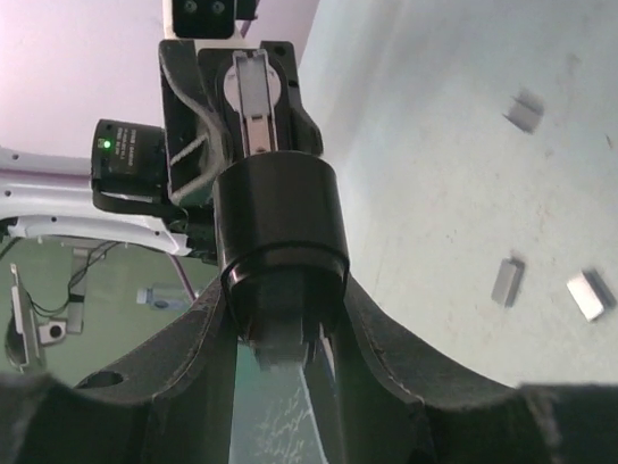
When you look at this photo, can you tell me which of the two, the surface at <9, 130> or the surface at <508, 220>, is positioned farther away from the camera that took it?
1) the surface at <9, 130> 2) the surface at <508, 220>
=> 1
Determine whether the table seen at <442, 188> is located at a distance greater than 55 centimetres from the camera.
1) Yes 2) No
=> 2
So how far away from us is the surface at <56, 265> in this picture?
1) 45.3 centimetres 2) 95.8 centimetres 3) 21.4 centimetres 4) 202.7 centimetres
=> 2
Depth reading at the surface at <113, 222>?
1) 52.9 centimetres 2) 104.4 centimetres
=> 1
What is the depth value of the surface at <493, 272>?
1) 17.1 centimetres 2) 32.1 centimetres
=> 2
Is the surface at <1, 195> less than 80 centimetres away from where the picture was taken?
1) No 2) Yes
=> 2
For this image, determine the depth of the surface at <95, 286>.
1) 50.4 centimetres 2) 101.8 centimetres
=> 2
